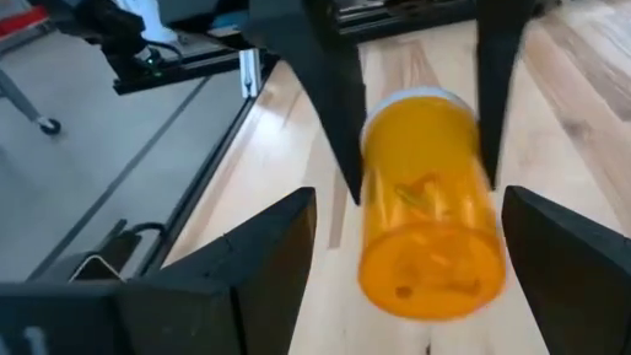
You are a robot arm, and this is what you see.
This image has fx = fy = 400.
### For alignment with the orange bottle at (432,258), how should the TCP move across and up or down in its own frame in cm?
Right by 0.6 cm / down by 1.4 cm.

